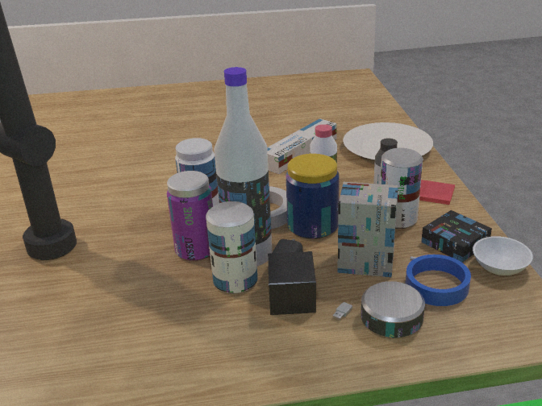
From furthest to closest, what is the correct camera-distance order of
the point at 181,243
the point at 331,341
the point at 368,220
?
the point at 181,243 > the point at 368,220 > the point at 331,341

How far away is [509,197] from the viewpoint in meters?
2.69

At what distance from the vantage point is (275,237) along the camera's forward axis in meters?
1.07

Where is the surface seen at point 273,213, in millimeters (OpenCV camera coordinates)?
(3, 18, 1087)

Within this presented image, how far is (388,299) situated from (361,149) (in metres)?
0.52

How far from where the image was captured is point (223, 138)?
91.2 centimetres

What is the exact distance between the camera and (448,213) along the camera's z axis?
41.42 inches

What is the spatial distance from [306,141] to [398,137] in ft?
0.70

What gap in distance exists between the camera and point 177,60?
1.68m

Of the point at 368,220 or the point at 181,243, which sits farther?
the point at 181,243

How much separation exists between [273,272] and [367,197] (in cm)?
17.2

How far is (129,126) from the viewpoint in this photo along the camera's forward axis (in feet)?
4.86

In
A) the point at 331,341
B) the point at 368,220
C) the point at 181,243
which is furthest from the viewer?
the point at 181,243

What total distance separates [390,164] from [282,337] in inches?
13.19

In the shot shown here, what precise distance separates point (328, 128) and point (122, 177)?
413 millimetres

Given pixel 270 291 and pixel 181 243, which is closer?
pixel 270 291

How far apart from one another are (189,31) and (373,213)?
0.93m

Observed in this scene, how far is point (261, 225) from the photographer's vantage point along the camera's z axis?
3.189ft

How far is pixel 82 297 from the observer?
0.96 metres

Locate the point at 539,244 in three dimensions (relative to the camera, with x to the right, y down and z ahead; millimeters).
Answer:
(1008, 156, 2393)

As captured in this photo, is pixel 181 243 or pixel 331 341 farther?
pixel 181 243

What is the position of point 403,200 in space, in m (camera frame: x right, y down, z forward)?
(0.214, -0.005, 1.041)

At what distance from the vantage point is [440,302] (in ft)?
2.94
